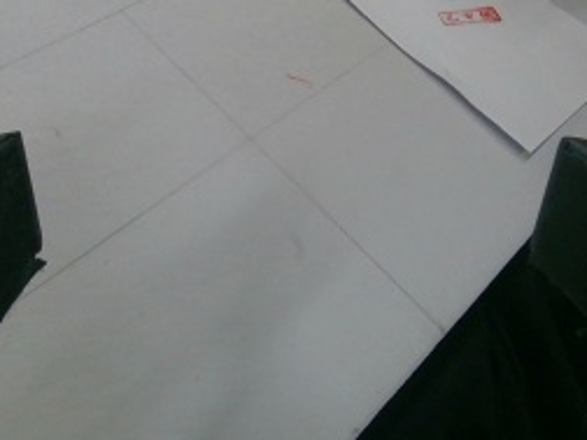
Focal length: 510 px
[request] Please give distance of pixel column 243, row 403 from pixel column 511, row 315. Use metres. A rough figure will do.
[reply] 0.13 m.
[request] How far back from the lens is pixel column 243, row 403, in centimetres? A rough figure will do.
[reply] 17 cm.
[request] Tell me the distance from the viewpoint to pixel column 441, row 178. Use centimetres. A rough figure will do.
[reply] 22 cm.
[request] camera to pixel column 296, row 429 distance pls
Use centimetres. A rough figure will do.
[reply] 17 cm.
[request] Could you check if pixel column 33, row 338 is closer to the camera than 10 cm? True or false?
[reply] False.
